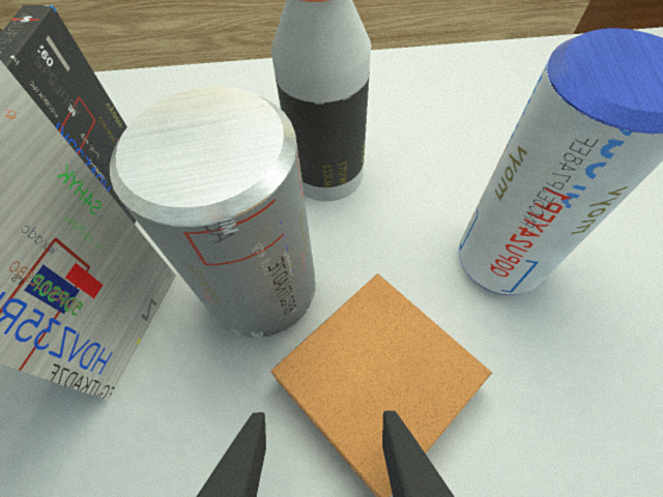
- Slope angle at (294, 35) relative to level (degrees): 65
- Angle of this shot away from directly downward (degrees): 31
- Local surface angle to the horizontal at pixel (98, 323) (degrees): 90
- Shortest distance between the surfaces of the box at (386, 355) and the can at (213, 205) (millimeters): 16
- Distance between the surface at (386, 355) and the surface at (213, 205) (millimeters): 117
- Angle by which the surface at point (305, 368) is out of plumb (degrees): 90
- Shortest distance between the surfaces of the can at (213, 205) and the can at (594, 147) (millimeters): 90
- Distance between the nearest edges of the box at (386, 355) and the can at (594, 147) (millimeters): 46
